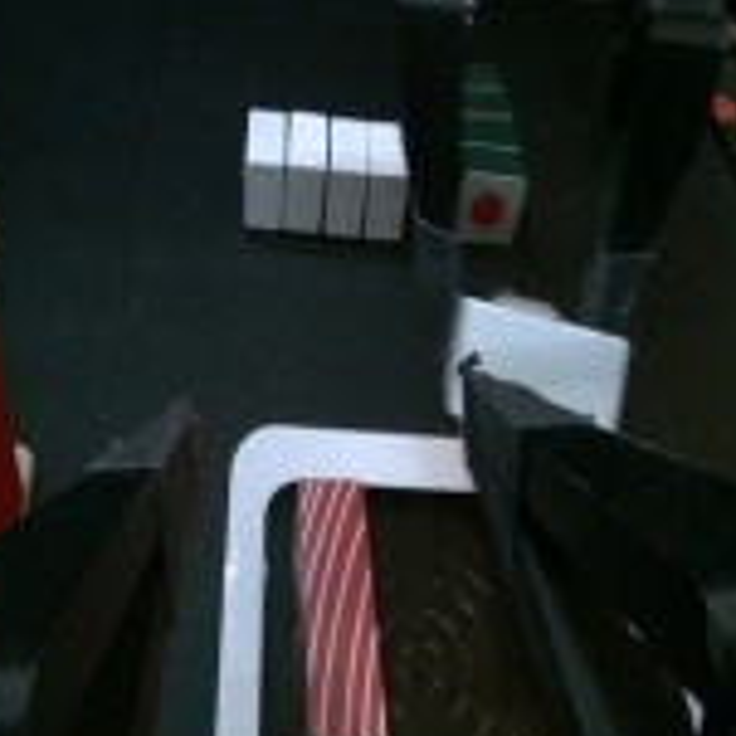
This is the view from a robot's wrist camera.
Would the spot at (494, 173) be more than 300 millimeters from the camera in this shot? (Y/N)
Y
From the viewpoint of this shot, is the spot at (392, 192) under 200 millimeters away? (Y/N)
N
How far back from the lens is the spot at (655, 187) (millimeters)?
217 millimeters
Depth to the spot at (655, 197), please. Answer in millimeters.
218 millimeters
